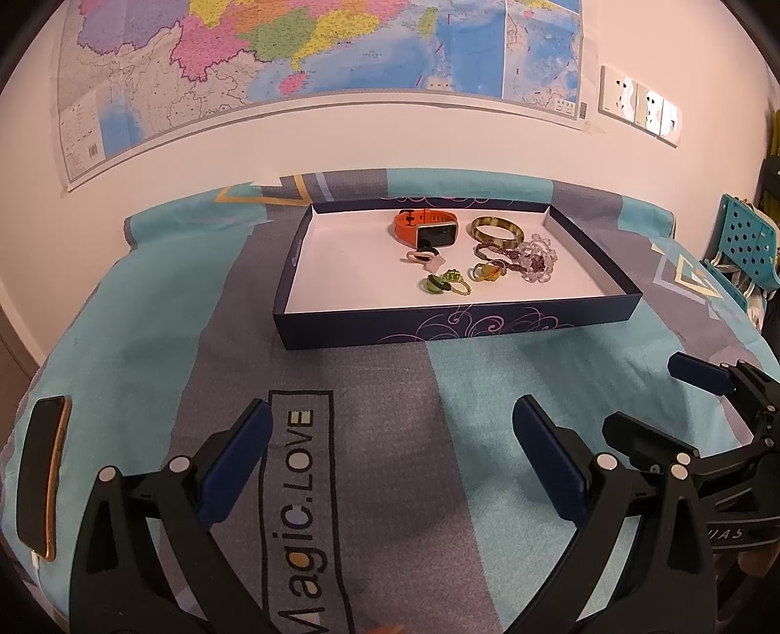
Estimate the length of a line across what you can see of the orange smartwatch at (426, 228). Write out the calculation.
True size ≈ 6.2 cm
Endpoints: (394, 229), (457, 228)
Size in the image = √((457 - 394)² + (229 - 228)²) = 63 px
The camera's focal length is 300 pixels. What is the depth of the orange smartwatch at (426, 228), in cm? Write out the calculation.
Depth = focal length · true size / size in the image = 300 · 6.2 / 63 = 29.5 cm
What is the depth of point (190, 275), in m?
0.266
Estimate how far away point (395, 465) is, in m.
0.139
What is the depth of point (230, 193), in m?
0.348
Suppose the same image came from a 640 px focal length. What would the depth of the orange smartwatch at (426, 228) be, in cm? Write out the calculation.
Depth = focal length · true size / size in the image = 640 · 6.2 / 63 = 63.0 cm
